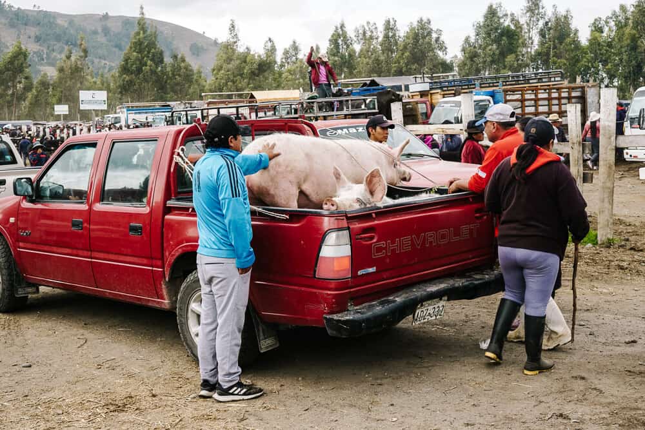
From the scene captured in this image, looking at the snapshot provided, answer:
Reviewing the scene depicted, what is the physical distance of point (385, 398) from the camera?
184 inches

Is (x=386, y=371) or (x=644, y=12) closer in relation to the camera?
(x=386, y=371)

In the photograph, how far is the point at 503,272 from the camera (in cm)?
512

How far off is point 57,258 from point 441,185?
369 centimetres

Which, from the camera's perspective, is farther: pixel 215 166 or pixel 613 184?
pixel 613 184

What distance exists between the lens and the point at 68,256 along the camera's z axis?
6367 mm

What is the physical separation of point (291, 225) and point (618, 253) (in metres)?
6.26

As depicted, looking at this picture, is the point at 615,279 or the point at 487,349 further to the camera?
the point at 615,279

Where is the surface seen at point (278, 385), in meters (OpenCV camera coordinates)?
(-0.31, 1.22, 5.00)

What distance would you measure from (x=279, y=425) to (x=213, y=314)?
0.90m

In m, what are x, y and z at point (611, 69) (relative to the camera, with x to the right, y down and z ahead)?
(24.53, -12.30, 59.16)

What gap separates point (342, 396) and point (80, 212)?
9.72 ft

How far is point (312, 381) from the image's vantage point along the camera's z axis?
5062 mm

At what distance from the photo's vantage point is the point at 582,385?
4742 mm

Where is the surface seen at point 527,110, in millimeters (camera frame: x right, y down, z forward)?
(7227, -3688, 24625)

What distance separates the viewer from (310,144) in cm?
544

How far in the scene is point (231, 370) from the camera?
470 cm

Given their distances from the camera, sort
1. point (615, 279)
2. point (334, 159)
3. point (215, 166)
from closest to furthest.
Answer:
point (215, 166) → point (334, 159) → point (615, 279)

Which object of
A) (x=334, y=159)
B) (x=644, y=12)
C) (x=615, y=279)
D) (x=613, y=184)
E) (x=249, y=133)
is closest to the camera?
(x=334, y=159)

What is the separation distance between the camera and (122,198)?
19.5 feet

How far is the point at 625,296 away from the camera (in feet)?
23.8

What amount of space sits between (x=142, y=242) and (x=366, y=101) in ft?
26.4

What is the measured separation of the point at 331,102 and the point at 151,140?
7893mm
